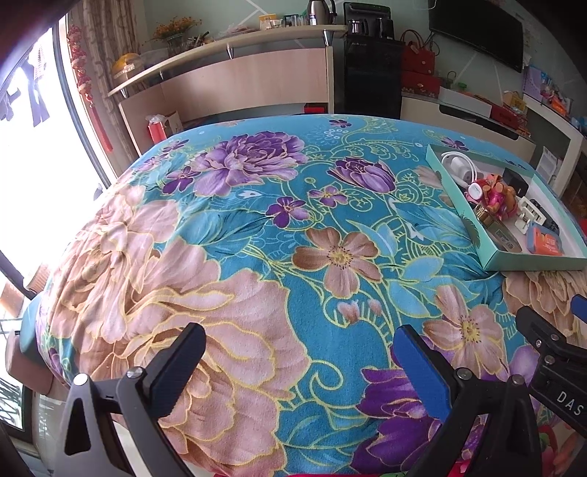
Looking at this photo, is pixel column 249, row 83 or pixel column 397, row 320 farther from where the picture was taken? The more distant is pixel column 249, row 83.
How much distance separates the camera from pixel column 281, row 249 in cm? I'd say 20.2 cm.
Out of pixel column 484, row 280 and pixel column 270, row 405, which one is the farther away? Pixel column 484, row 280 is the more distant one.
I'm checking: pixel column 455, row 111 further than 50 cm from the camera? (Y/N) Y
